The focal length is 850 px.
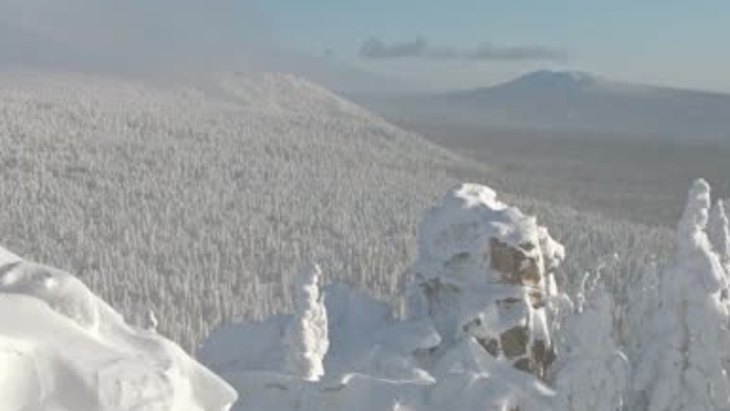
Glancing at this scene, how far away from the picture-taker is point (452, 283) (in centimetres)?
4039

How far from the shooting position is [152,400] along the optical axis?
933cm

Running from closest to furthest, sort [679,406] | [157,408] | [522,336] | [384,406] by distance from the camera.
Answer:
1. [157,408]
2. [679,406]
3. [384,406]
4. [522,336]

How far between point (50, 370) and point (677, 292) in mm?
17516

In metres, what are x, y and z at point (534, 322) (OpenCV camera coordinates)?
(7.68, 5.34, 39.04)

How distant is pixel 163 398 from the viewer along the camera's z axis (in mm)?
9410

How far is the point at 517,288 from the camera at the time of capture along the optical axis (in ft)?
129

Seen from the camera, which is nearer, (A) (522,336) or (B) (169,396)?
(B) (169,396)

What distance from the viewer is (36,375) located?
894cm

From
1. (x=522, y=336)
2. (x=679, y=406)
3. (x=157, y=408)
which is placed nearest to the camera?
(x=157, y=408)

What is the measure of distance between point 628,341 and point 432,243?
48.3 feet

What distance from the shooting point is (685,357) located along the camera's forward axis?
22395 mm

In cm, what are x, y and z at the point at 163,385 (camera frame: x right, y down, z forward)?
(-229, 205, 956)

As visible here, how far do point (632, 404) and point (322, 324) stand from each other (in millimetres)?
15523

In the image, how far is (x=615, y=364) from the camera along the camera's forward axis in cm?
2159

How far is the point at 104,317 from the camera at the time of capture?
11.4m

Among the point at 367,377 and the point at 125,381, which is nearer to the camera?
the point at 125,381

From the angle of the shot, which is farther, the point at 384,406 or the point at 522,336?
the point at 522,336

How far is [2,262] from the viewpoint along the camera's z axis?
12.9m

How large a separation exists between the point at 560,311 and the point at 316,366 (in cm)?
1465

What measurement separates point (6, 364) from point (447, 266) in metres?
33.0

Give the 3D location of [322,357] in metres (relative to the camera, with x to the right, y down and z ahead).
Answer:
(-1.86, 6.62, 37.07)

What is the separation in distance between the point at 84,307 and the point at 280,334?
1133 inches
